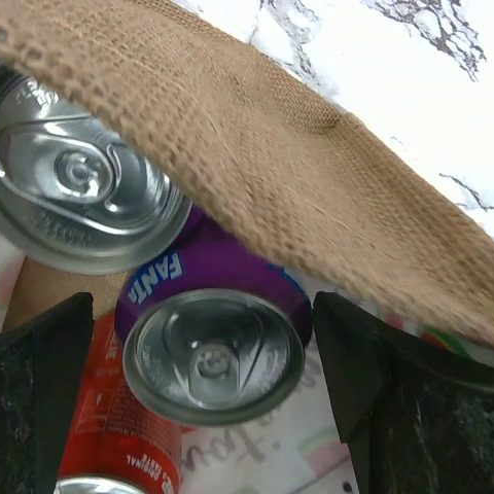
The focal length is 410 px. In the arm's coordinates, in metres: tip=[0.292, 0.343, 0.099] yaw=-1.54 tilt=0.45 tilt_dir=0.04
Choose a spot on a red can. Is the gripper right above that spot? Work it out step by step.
Red can: at (122, 448)
Spot straight below the gripper: (203, 298)
Error right in the picture ≈ -0.034 m
Error up in the picture ≈ -0.064 m
Picture right, in the arm's axes = (cos(yaw), sin(yaw)) = (cos(-1.54), sin(-1.54)) = (0.031, -1.000)
Picture up, in the arm's axes = (-sin(yaw), cos(yaw)) = (1.000, 0.031)
Move = error right × picture right + error up × picture up = -0.034 × (0.031, -1.000) + (-0.064) × (1.000, 0.031) = (-0.065, 0.032) m
Goal = tip + move = (0.292, 0.343) + (-0.065, 0.032) = (0.227, 0.375) m
Length of the move = √((-0.065)² + 0.032²) = 0.072 m
Lined up (within 0.02 m)? 0.072 ≥ 0.02, so no
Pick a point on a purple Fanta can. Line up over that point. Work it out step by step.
Purple Fanta can: at (214, 319)
Spot straight below the gripper: (203, 298)
Error right in the picture ≈ 0.004 m
Error up in the picture ≈ 0.012 m (as if seen from straight overhead; perspective puts the point's pixel below the landing spot)
Picture right, in the arm's axes = (cos(yaw), sin(yaw)) = (cos(-1.54), sin(-1.54)) = (0.031, -1.000)
Picture up, in the arm's axes = (-sin(yaw), cos(yaw)) = (1.000, 0.031)
Move = error right × picture right + error up × picture up = 0.004 × (0.031, -1.000) + 0.012 × (1.000, 0.031) = (0.012, -0.004) m
Goal = tip + move = (0.292, 0.343) + (0.012, -0.004) = (0.304, 0.339) m
Length of the move = √(0.012² + (-0.004)²) = 0.013 m
Lined up already (within 0.02 m)? 0.013 < 0.02, so yes
